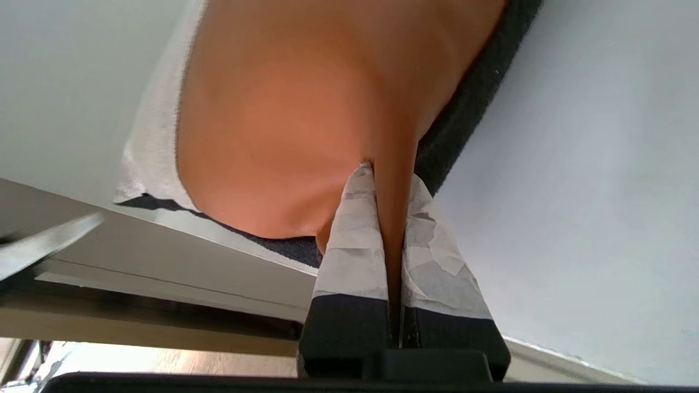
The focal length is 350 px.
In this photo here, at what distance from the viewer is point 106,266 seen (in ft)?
1.719

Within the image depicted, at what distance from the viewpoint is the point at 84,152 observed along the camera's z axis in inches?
18.99

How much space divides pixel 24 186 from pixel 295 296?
0.489 metres

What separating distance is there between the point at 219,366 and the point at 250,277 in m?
0.631

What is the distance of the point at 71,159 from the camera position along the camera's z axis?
47.4cm

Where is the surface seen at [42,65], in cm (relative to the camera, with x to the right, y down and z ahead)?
(-38.8, -16.4, 44.7)

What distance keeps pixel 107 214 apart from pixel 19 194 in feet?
0.316

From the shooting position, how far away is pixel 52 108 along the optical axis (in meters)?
0.456

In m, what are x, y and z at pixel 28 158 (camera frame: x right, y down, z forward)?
(-0.406, -0.047, 0.446)

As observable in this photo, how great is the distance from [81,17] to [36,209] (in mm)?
256

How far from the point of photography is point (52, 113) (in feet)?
1.499

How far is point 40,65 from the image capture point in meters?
0.445

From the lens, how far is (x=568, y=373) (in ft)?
1.505

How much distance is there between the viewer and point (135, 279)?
1.813ft
